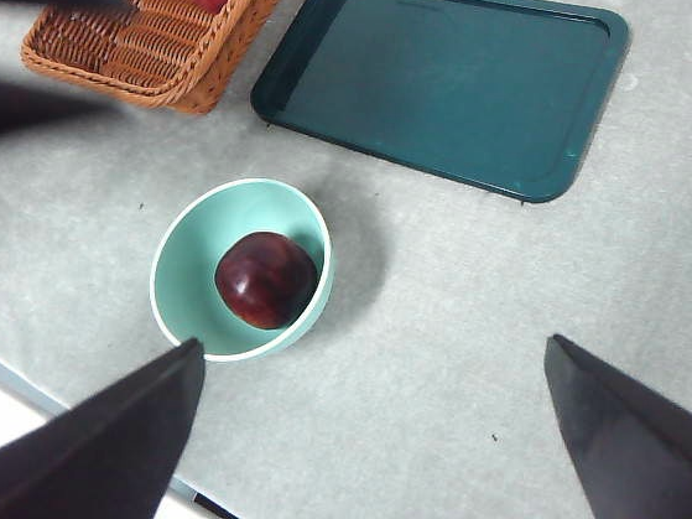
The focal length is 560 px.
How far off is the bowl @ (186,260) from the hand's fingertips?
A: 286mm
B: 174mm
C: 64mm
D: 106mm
A
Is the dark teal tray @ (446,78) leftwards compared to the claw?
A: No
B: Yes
A
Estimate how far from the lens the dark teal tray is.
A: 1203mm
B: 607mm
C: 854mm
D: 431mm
D
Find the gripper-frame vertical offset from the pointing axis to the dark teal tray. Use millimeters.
up by 18mm
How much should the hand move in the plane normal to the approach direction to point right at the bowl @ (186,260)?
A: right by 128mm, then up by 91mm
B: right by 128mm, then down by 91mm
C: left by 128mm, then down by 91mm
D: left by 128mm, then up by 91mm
C
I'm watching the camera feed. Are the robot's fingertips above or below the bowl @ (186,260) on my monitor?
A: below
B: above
A
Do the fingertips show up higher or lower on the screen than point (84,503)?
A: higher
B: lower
A
